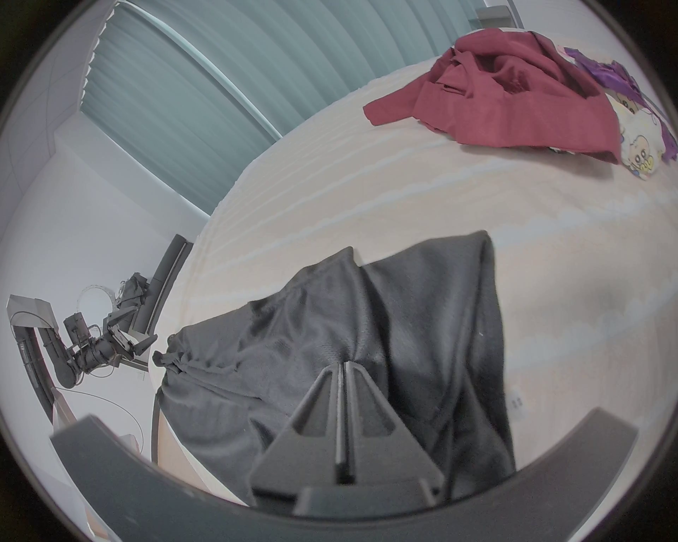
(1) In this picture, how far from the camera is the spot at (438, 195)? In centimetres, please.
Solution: About 14.3 cm.
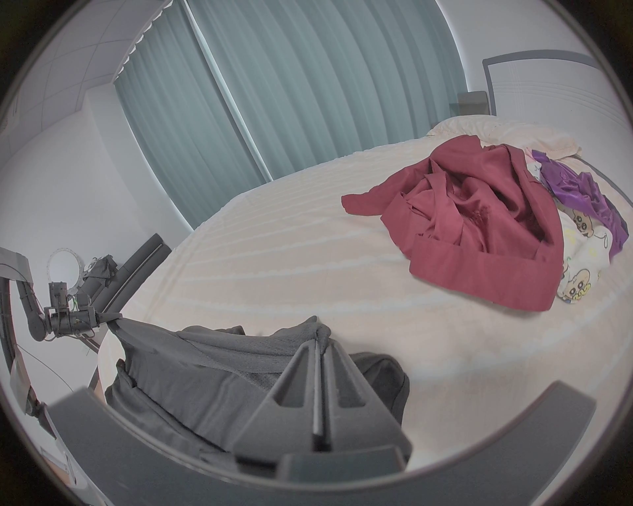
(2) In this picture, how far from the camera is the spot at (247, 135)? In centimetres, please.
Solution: About 127.5 cm.
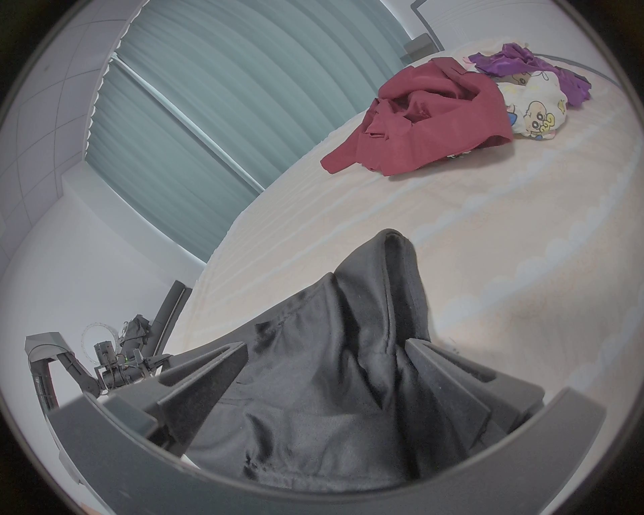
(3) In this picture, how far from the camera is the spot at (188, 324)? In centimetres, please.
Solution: About 53.1 cm.
